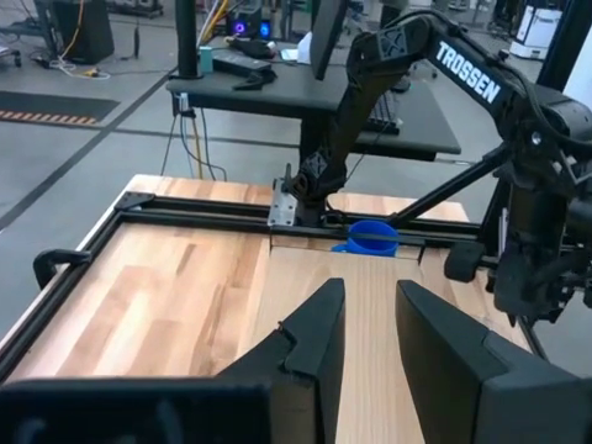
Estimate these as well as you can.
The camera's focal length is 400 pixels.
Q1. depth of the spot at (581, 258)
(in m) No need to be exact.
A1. 0.37

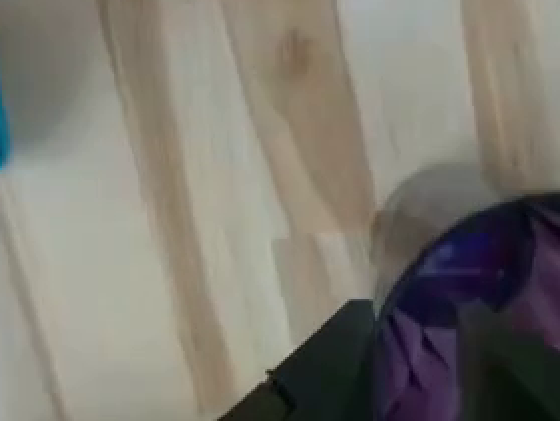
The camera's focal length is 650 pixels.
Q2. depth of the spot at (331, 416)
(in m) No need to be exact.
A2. 0.07

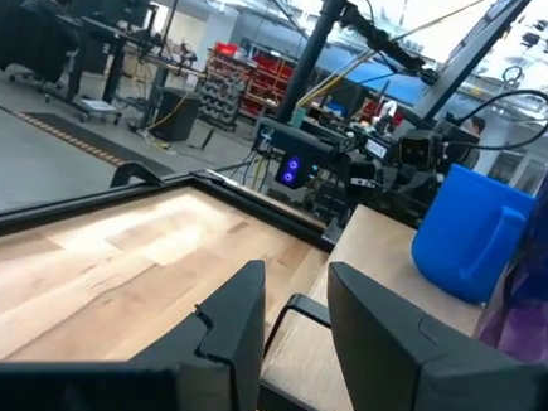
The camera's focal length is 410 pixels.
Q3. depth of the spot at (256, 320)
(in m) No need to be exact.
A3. 0.08

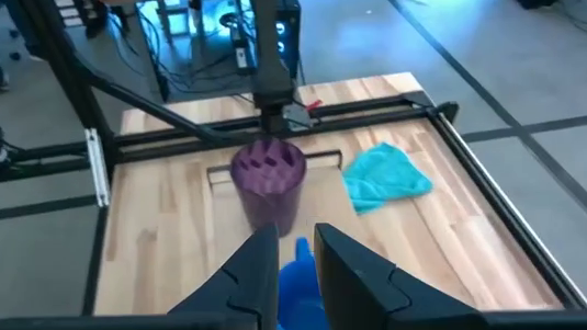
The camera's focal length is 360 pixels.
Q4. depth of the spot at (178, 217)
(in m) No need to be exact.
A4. 0.67

